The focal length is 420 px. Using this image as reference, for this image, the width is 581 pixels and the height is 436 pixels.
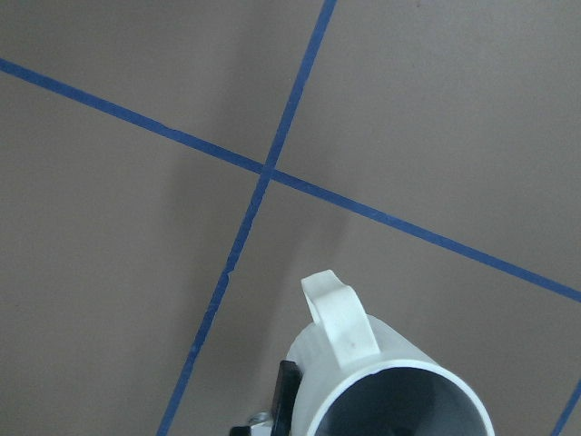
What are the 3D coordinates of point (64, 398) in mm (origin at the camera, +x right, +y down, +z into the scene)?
(-218, 171, 405)

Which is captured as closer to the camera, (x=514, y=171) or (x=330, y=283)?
(x=330, y=283)

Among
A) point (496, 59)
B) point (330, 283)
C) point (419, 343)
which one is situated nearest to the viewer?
point (330, 283)

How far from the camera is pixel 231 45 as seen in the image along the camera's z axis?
1.204ft

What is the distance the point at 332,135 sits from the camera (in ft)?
1.264

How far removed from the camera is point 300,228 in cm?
39.7

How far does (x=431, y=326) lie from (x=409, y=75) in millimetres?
242

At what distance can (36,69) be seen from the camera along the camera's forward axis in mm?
358

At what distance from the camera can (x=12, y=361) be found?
1.298ft

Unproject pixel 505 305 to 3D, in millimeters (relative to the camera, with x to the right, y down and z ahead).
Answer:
(215, 86, 424)

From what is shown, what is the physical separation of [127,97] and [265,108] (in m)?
0.120

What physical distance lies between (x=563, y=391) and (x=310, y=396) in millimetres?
405

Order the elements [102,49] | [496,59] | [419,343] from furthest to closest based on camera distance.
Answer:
[419,343]
[496,59]
[102,49]

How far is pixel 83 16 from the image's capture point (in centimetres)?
35.5

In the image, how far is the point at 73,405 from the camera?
407 mm

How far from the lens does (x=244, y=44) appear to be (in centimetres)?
36.8

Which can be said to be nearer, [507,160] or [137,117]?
[137,117]

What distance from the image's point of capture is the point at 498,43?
1.256 ft

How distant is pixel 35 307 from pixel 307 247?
0.257 meters

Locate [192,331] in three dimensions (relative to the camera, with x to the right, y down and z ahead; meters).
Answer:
(-0.094, 0.107, 0.404)

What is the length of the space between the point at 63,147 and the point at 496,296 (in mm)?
431

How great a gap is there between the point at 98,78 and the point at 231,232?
0.175 meters

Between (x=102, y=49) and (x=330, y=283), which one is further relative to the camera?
(x=102, y=49)
